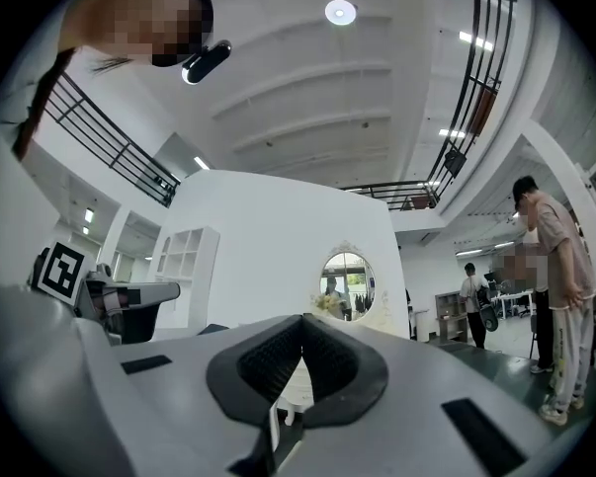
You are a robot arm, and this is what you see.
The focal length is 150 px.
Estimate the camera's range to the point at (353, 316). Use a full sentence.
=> Measured from the camera, the point at (353, 316) is 1.01 meters away.
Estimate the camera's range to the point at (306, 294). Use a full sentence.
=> Measured from the camera, the point at (306, 294) is 1.19 meters away.
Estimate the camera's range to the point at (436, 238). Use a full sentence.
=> Measured from the camera, the point at (436, 238) is 3.20 meters away.
